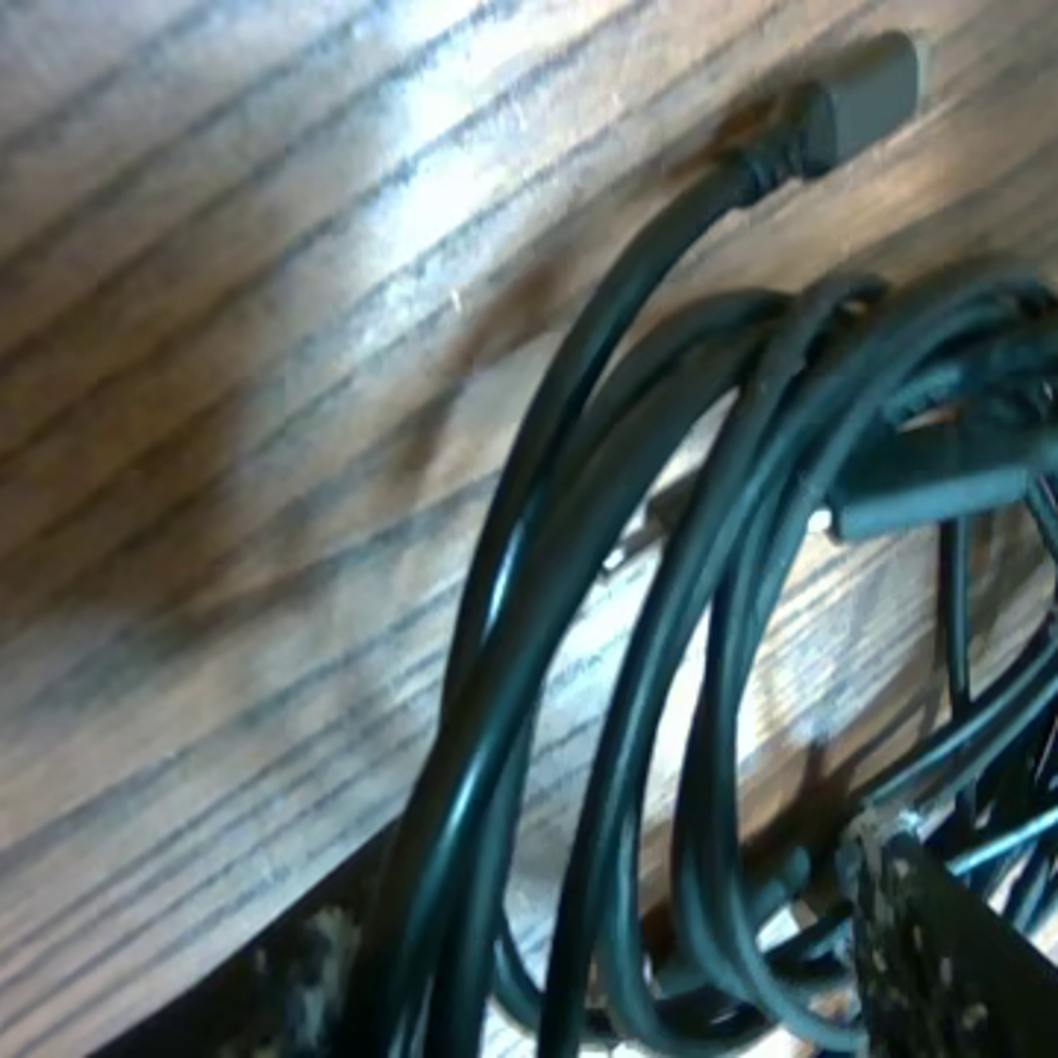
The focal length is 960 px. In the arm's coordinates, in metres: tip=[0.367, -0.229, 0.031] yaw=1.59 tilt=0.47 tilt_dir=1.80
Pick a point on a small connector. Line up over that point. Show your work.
Small connector: at (853, 104)
Spot straight below the gripper: (521, 683)
Error right in the image ~ 0.044 m
Error up in the image ~ 0.073 m
Image right, in the arm's axes = (cos(yaw), sin(yaw)) = (cos(1.59), sin(1.59)) = (-0.019, 1.000)
Image up, in the arm's axes = (-sin(yaw), cos(yaw)) = (-1.000, -0.019)
Move = error right * image right + error up * image up = 0.044 * (-0.019, 1.000) + 0.073 * (-1.000, -0.019) = (-0.074, 0.043) m
New position = tip + move = (0.367, -0.229) + (-0.074, 0.043) = (0.293, -0.186) m
Distance to move = sqrt((-0.074)**2 + 0.043**2) = 0.086 m
Lined up before the move (within 0.02 m)? 0.086 >= 0.02, so no
